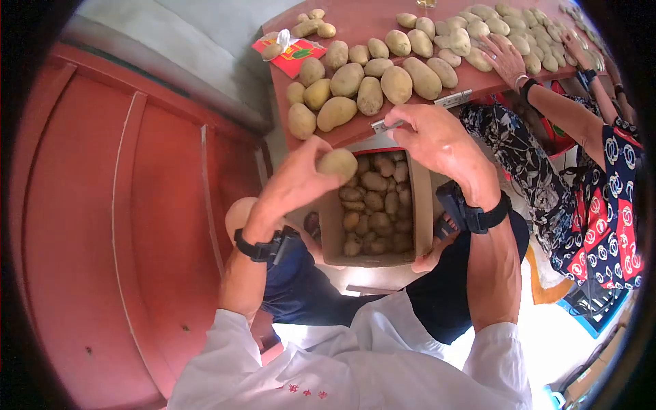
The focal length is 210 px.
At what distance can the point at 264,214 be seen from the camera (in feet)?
0.912

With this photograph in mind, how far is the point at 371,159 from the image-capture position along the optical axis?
737mm

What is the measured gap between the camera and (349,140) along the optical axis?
1.471ft

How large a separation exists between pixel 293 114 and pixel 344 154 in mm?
170

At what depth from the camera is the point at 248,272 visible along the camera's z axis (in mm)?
304

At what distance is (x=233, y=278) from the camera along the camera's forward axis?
0.973 feet

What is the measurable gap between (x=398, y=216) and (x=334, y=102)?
447 mm

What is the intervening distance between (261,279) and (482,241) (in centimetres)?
34.2

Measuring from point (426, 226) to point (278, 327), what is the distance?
1.524 feet

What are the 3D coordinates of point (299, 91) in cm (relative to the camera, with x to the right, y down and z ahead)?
(-7.0, -27.9, 44.7)

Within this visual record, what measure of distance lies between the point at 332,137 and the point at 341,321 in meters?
0.461

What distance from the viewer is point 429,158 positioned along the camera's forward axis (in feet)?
0.687

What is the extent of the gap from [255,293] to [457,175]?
13.96 inches

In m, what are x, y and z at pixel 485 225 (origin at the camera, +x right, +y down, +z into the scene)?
(0.177, 0.020, 0.188)

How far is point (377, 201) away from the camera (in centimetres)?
72.8

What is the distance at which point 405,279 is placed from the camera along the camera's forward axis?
0.697 metres

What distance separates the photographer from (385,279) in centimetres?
73.7

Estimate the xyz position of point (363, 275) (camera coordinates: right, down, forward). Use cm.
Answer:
(13.3, 26.1, 77.4)
